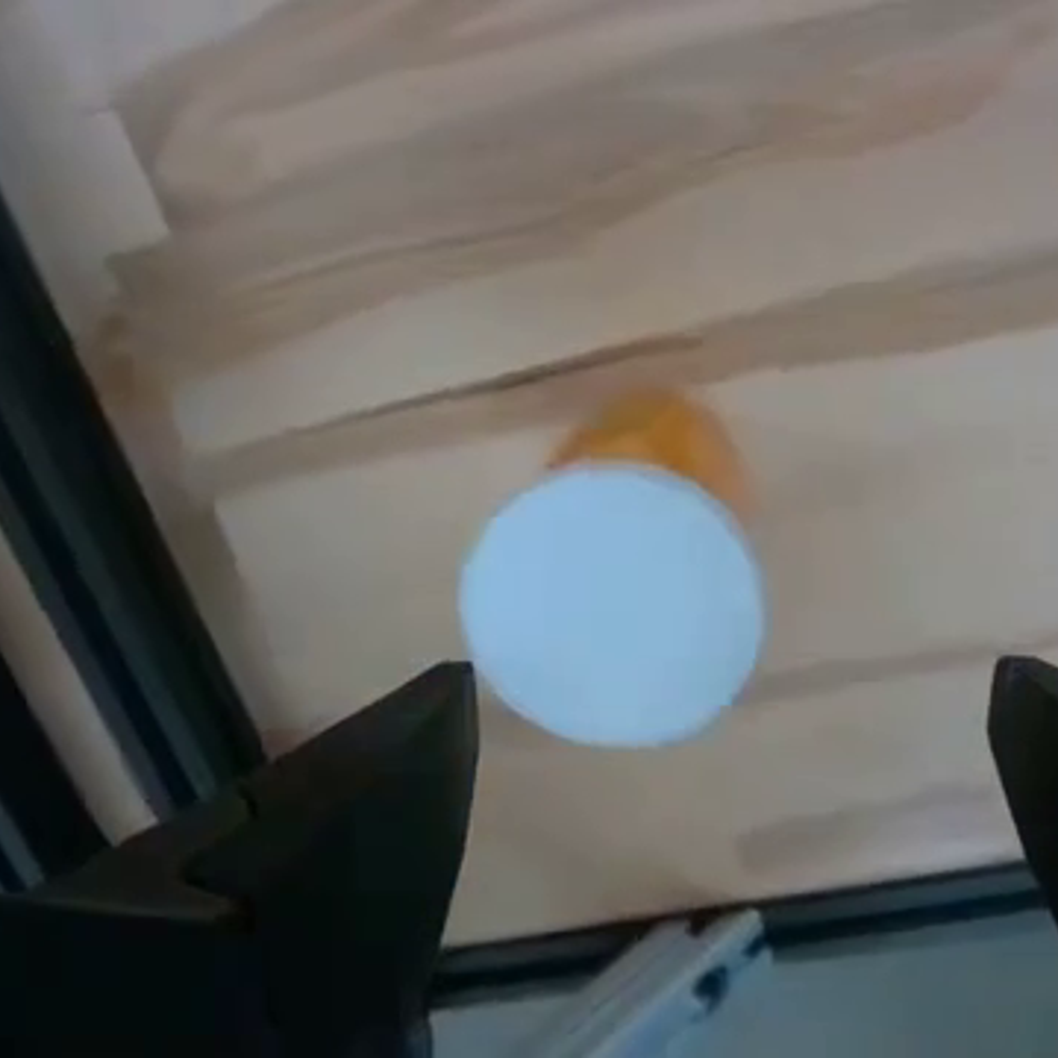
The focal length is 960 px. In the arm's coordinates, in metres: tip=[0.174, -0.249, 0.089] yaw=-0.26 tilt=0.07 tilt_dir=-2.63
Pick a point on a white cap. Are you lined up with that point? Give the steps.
White cap: at (612, 601)
Going straight down, the gripper lands at: (728, 580)
Gap right in the image ≈ -0.018 m
Gap up in the image ≈ -0.004 m
Image right, in the arm's axes = (cos(yaw), sin(yaw)) = (cos(-0.26), sin(-0.26)) = (0.966, -0.257)
Image up, in the arm's axes = (-sin(yaw), cos(yaw)) = (0.257, 0.966)
Move = gap right × image right + gap up × image up = -0.018 × (0.966, -0.257) + (-0.004) × (0.257, 0.966) = (-0.018, 0.001) m
New position = tip + move = (0.174, -0.249) + (-0.018, 0.001) = (0.156, -0.248) m
Length of the move = √((-0.018)² + 0.001²) = 0.018 m
Lined up (within 0.02 m)? 0.018 < 0.02, so yes
